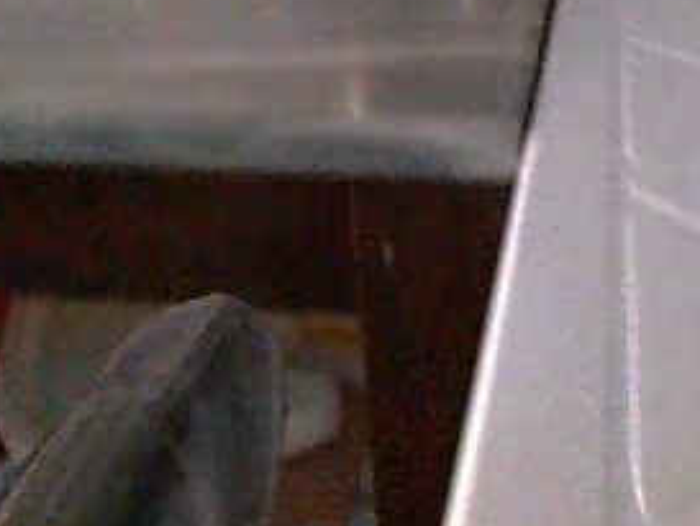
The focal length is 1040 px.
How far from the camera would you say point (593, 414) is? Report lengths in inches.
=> 7.8
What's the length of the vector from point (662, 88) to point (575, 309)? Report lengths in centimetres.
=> 17.0
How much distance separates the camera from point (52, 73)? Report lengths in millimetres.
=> 414
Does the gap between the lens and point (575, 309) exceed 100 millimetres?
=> yes
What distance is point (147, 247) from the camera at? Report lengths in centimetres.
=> 41.2
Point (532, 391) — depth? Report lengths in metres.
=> 0.207
